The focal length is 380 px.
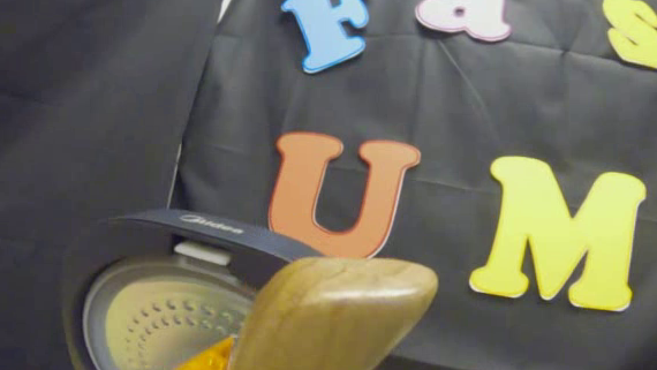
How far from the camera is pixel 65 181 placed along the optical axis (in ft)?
2.134

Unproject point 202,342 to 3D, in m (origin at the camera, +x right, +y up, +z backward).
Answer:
(-0.060, -0.090, -0.163)

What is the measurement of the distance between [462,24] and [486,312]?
72.7 cm

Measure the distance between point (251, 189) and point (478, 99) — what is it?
560 mm

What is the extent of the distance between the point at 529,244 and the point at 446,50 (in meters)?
0.514

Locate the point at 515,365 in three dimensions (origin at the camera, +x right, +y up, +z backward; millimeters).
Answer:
(384, -378, -568)

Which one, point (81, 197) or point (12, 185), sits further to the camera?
point (81, 197)

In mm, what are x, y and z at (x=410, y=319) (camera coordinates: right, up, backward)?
(17, -29, -67)

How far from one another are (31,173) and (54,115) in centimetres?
15.2

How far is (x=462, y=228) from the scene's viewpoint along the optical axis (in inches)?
27.34

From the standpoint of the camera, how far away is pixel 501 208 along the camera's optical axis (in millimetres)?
686

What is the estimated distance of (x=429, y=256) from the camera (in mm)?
695

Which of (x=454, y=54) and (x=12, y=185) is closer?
(x=12, y=185)

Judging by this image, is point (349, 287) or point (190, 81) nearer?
point (349, 287)

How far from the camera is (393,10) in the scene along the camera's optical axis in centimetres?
85.8

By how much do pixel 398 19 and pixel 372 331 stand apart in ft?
3.116

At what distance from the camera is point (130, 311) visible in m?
0.172

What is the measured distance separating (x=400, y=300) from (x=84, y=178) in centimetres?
82.4

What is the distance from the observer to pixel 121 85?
2.440 ft

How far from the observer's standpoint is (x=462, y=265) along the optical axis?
2.208 ft

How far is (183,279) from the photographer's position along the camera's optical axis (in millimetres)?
156

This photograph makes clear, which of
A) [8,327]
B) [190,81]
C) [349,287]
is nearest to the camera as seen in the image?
[349,287]

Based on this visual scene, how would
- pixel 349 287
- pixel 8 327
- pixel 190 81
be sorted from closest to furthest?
1. pixel 349 287
2. pixel 8 327
3. pixel 190 81
